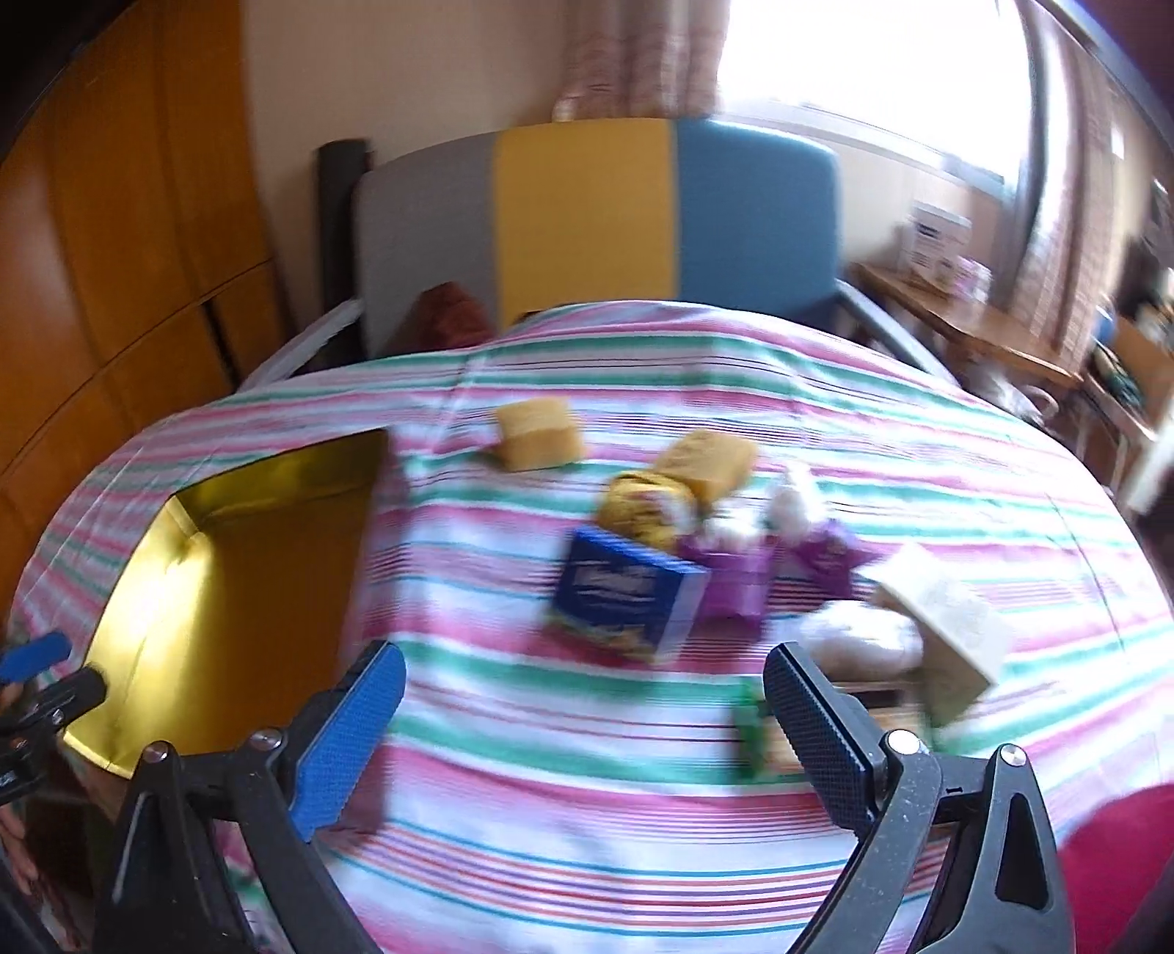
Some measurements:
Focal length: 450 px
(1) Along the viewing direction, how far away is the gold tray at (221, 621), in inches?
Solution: ~10 inches
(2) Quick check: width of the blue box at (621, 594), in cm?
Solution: ~8 centimeters
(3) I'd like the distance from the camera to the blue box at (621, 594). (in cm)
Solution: ~24 centimeters
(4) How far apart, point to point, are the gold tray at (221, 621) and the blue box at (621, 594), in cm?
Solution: ~31 centimeters
